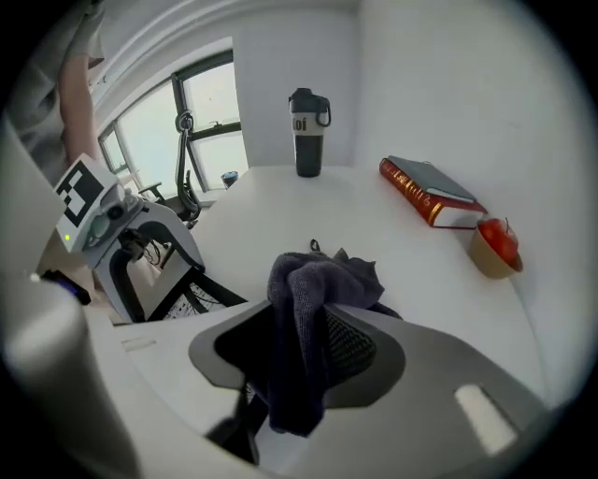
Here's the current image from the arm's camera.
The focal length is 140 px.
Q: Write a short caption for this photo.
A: Robot gripper at a white table
Q: How far is the point at pixel (x=313, y=300) from me, looking through this camera?
A: approx. 9.8cm
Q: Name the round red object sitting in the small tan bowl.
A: It looks like a red apple.
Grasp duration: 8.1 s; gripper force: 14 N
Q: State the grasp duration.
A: The grasp duration is 8.1 s.
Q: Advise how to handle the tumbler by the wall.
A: Grip it around the middle and keep it upright in case it holds liquid.
